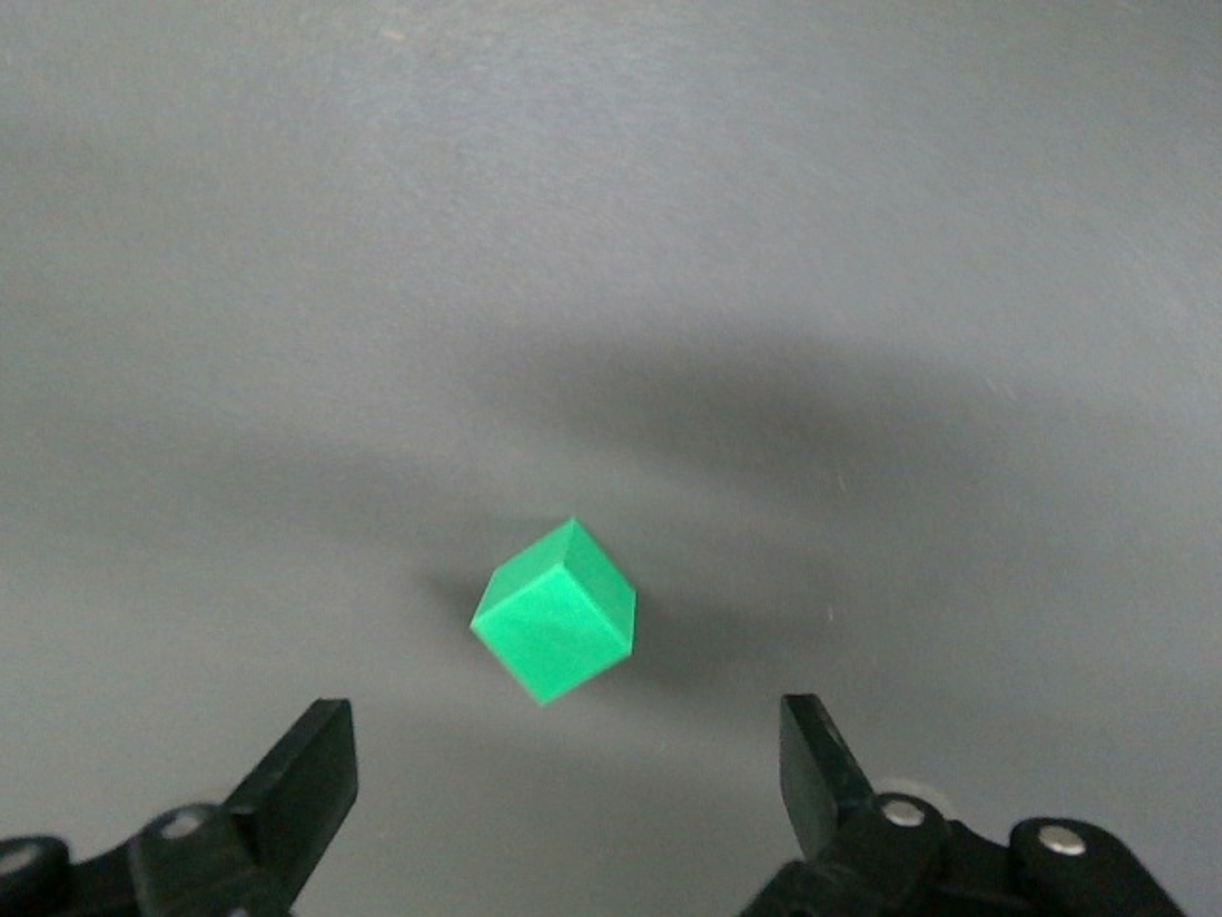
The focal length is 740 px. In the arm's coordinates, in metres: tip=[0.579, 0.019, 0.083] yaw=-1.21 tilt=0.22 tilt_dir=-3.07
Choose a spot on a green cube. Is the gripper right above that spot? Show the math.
Green cube: at (552, 612)
Where the gripper would land: (592, 627)
Offset right in the image ≈ -0.011 m
Offset up in the image ≈ 0.004 m
Image right, in the arm's axes = (cos(yaw), sin(yaw)) = (cos(-1.21), sin(-1.21)) = (0.353, -0.936)
Image up, in the arm's axes = (-sin(yaw), cos(yaw)) = (0.936, 0.353)
Move = offset right × image right + offset up × image up = -0.011 × (0.353, -0.936) + 0.004 × (0.936, 0.353) = (0.000, 0.012) m
New position = tip + move = (0.579, 0.019) + (0.000, 0.012) = (0.579, 0.031) m
Distance to move = √(0.000² + 0.012²) = 0.012 m
Lined up (within 0.02 m)? 0.012 < 0.02, so yes
